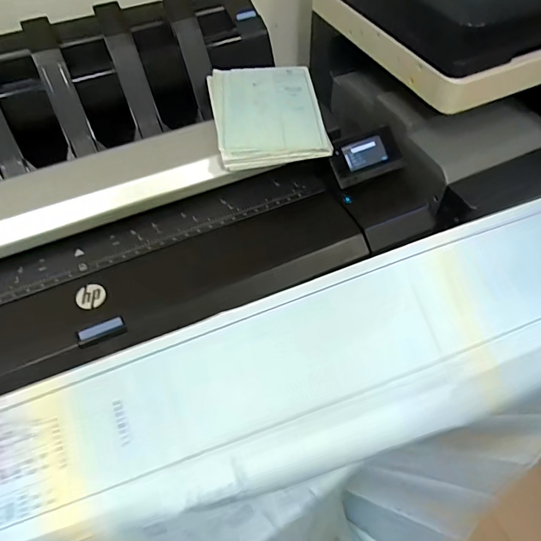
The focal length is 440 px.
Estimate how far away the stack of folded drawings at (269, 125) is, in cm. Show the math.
Endpoints: (214, 120), (322, 120)
Real size ≈ 23.1 cm
Size in pixels = 322 - 214 = 108 px
Distance = focal length · real size / size in pixels = 440 · 23.1 / 108 = 94.1 cm
